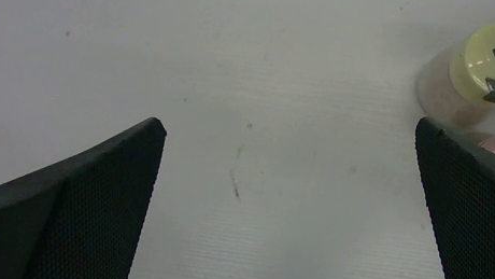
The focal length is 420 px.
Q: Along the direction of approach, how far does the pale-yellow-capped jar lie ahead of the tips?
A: 0.086 meters
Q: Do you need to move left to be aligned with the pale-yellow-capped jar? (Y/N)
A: N
